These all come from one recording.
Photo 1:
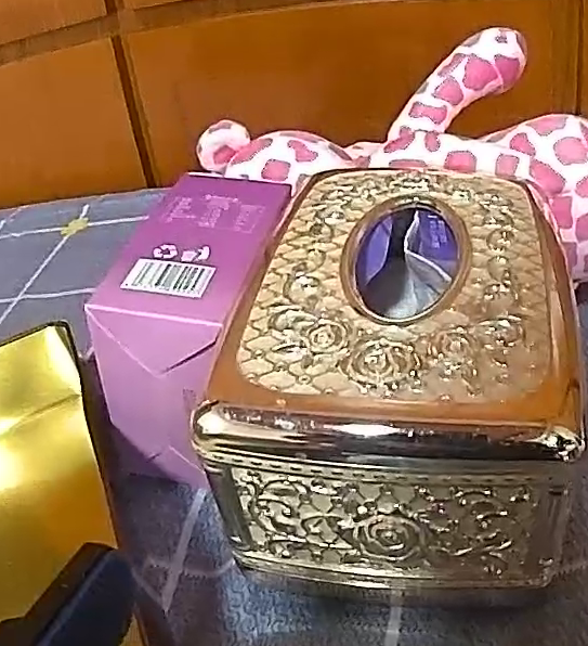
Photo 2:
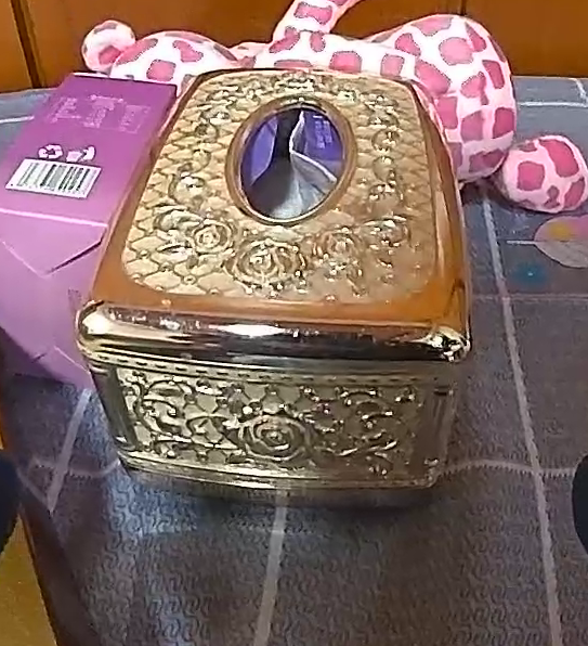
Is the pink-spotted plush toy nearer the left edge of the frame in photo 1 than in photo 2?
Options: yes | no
no
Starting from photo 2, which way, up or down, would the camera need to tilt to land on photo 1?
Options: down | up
up
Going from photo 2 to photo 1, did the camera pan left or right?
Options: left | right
left
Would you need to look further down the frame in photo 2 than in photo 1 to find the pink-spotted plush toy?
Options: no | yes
no
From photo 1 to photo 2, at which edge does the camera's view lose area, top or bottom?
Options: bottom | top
top
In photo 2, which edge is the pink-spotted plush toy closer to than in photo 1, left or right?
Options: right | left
left
